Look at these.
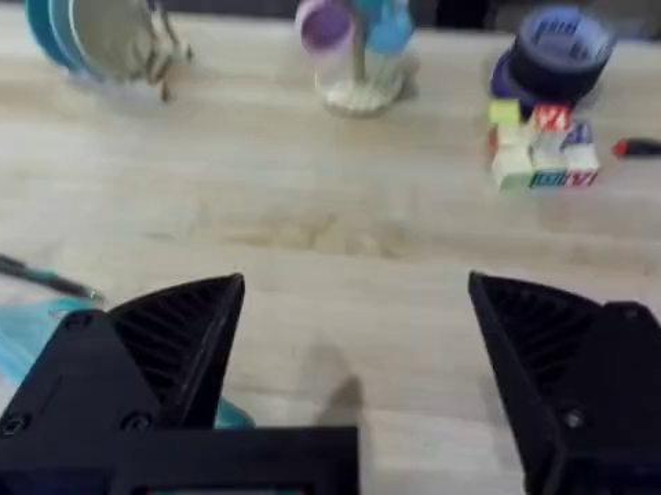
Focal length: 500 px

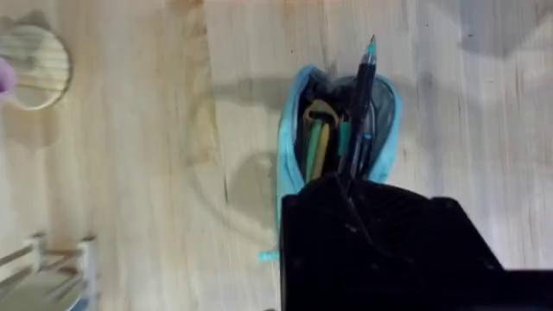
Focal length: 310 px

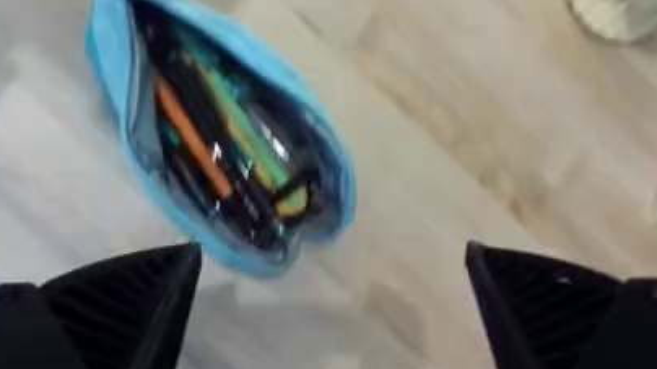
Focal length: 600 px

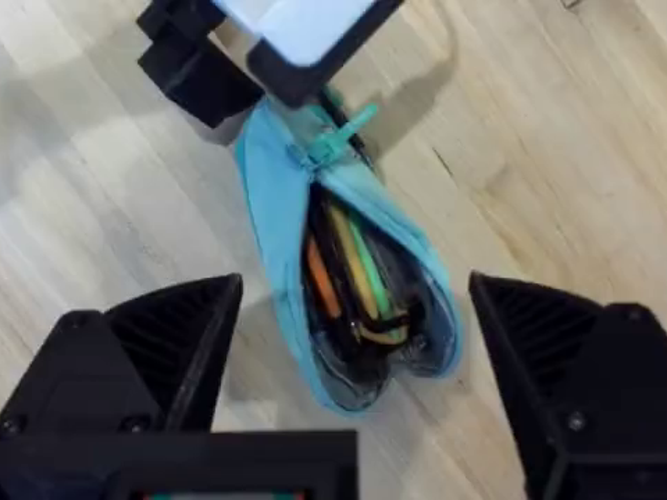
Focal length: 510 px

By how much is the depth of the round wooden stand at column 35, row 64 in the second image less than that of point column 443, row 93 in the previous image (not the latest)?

10.6 cm

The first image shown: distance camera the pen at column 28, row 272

48.2 cm

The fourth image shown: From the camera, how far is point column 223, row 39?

40.3 cm

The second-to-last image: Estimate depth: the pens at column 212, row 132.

40.7 cm

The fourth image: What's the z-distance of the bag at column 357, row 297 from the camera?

36.6 cm

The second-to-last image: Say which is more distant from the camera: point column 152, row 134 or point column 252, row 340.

point column 252, row 340

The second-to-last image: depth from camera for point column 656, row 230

51.3 cm

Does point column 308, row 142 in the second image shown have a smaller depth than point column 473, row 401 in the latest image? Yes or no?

yes

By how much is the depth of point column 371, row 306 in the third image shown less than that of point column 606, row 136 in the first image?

7.0 cm

